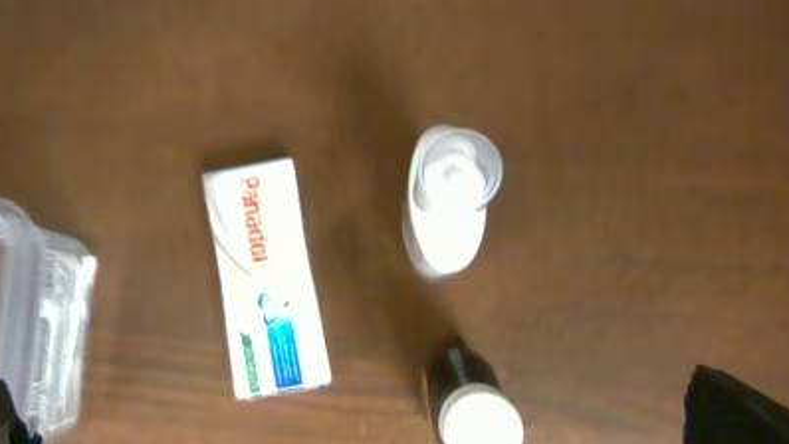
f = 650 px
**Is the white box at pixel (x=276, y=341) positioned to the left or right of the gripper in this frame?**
left

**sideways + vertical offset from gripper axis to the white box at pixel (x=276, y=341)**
0.027 meters to the left, 0.144 meters down.

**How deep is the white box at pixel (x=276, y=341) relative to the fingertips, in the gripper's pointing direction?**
0.197 meters.

